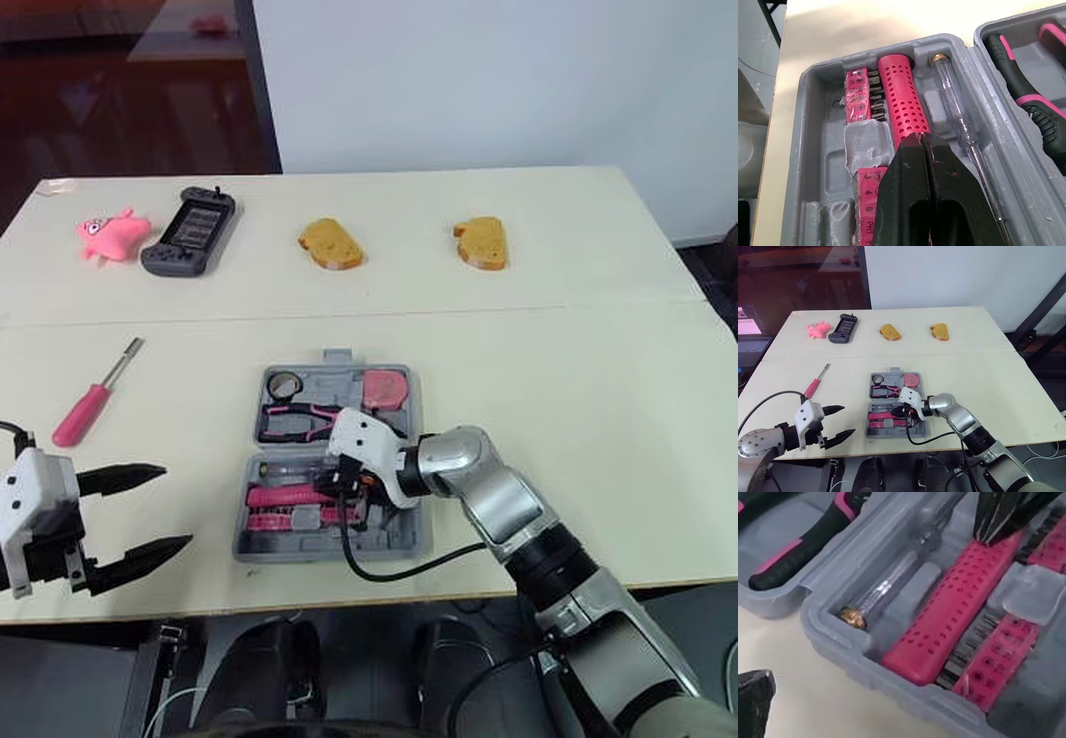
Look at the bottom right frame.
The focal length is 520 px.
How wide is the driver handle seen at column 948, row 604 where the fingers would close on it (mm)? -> 21 millimeters
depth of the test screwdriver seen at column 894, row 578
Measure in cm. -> 23.2 centimeters
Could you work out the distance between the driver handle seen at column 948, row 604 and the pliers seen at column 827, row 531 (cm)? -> 6.9 centimeters
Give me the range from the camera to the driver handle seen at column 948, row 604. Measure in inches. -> 8.6 inches
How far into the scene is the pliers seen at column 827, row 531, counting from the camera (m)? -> 0.241 meters
